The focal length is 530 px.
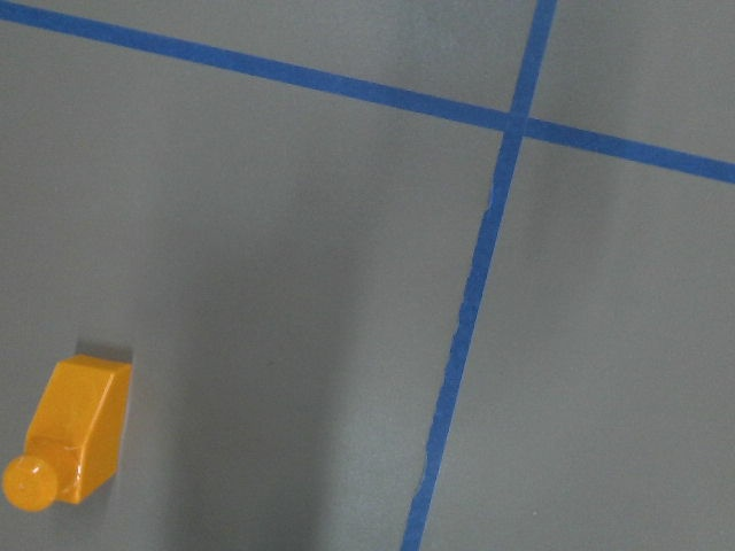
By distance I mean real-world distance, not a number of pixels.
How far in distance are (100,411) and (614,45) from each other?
324 mm

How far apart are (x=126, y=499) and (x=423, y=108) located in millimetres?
270

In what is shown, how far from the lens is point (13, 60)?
0.284m

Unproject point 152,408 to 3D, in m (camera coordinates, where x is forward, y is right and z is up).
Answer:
(0.293, -0.120, -0.074)

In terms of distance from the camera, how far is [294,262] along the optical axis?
0.939 feet

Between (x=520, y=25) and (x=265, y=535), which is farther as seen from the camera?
(x=265, y=535)

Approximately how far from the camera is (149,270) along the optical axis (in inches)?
11.36

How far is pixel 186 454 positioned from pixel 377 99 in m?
0.219

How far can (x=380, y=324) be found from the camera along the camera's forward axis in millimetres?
287

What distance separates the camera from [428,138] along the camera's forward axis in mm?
280

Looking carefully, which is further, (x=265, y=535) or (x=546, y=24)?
(x=265, y=535)

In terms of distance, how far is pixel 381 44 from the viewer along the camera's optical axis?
0.278 metres

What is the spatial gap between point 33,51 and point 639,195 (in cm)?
33.1

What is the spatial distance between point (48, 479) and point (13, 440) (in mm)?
75

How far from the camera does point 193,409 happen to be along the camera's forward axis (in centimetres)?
29.3

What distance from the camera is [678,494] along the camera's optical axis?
0.944ft

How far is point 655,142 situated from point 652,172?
0.015 meters

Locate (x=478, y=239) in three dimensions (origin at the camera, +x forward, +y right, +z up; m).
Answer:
(0.283, 0.058, 0.018)

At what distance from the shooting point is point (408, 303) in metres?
0.286

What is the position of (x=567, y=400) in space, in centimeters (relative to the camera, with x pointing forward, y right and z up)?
(28.6, 10.7, -6.8)
